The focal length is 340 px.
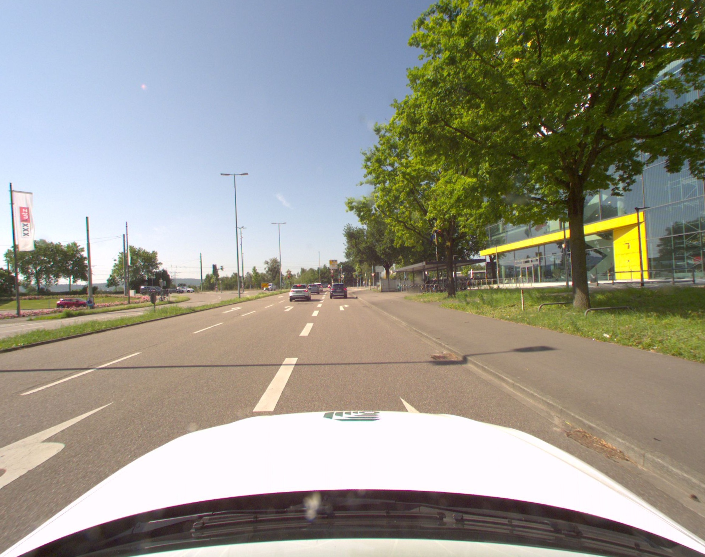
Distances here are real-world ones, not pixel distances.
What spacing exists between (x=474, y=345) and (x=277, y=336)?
17.9 feet

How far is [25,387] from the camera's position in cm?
529

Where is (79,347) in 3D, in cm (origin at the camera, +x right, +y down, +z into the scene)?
(-711, 178, 881)

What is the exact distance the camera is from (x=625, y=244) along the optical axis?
2858cm

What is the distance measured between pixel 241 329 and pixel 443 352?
712 cm

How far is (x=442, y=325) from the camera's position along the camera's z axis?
36.0ft

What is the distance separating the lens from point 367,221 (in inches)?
872

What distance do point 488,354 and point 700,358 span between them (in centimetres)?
300

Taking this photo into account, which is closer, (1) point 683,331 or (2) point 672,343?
(2) point 672,343

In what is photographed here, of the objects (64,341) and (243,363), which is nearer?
(243,363)

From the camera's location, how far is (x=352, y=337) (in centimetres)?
966

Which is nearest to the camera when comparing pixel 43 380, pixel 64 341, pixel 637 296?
pixel 43 380

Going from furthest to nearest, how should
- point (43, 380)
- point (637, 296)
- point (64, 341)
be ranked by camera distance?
1. point (637, 296)
2. point (64, 341)
3. point (43, 380)

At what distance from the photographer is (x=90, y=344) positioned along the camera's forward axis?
940cm

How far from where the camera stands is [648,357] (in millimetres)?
5663

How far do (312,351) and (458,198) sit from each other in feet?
28.5

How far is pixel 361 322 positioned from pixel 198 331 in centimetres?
592

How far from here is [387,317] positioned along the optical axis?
15301 mm

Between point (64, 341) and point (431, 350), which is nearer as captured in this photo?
point (431, 350)

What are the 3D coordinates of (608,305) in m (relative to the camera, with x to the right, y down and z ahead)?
(9.00, 0.96, 12.27)

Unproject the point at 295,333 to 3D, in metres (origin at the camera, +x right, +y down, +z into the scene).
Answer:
(-1.76, 1.70, 10.59)

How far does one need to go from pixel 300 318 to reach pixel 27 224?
99.6 feet

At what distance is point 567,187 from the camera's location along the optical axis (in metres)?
12.2
